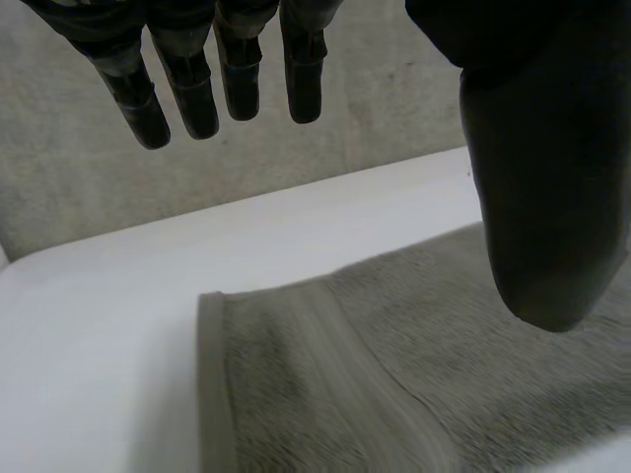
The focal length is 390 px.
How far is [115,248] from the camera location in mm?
524

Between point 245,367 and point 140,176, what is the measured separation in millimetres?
448

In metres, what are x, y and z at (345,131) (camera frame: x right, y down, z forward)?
(0.051, -0.191, 0.682)

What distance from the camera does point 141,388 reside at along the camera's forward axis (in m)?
0.258

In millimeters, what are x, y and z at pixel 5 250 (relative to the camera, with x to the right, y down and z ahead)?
(-468, 17, 576)

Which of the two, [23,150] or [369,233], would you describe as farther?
[23,150]

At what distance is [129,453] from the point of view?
212 mm

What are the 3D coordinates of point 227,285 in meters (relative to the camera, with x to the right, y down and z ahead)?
(-0.086, 0.044, 0.374)

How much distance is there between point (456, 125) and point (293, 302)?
578 millimetres

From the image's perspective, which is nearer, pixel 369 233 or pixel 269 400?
pixel 269 400

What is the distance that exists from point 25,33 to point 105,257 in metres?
0.315

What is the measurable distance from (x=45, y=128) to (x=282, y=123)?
0.345 metres

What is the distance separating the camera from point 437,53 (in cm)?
68.5

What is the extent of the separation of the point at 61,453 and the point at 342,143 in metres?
0.585

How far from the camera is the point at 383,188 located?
1.924ft

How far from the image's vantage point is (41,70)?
1.713 feet

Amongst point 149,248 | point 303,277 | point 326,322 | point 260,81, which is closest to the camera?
point 326,322

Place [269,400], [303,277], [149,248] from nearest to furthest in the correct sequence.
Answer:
[269,400], [303,277], [149,248]

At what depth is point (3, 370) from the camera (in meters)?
0.300

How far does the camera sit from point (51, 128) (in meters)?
0.548

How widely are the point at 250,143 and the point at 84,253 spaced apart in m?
0.298

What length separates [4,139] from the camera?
0.535m

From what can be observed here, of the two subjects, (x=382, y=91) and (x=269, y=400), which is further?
(x=382, y=91)
